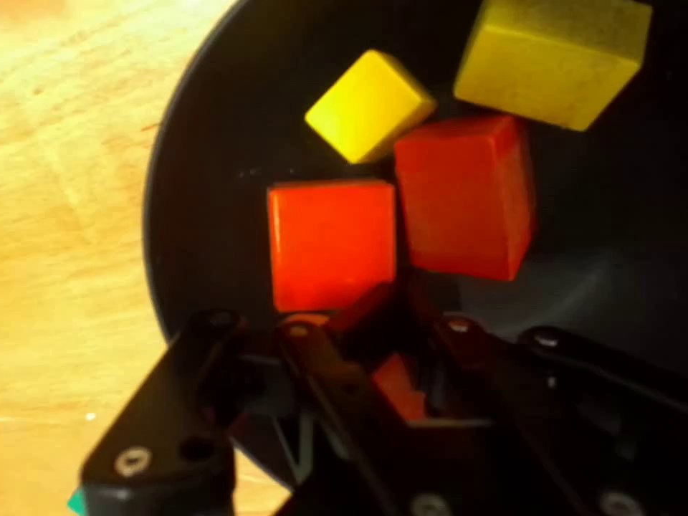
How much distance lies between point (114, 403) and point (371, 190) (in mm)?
182

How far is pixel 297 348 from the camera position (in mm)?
116

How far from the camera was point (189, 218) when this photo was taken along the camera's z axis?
13.6 centimetres

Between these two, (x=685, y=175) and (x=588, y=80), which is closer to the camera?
(x=588, y=80)

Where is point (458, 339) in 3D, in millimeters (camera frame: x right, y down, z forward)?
(27, 19, 126)

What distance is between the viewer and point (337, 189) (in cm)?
14.3

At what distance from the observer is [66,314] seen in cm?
23.1

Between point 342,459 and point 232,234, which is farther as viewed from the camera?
point 232,234

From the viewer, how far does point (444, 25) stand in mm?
149

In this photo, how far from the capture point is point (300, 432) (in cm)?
10.6

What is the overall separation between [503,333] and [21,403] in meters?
0.25

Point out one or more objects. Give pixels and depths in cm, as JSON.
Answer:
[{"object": "larger yellow block", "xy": [550, 67], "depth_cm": 12.9}, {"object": "bright red block", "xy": [335, 248], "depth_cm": 14.7}, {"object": "small yellow block", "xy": [365, 107], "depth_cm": 14.0}, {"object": "darker red block", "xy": [459, 201], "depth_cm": 14.5}]

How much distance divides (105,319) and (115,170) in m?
0.07

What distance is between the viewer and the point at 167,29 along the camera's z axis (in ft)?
0.57

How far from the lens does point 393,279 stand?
152 millimetres

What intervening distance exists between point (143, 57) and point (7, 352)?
0.542 ft

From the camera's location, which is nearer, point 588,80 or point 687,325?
point 588,80

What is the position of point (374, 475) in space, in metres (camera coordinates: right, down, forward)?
(0.004, 0.030, 0.073)
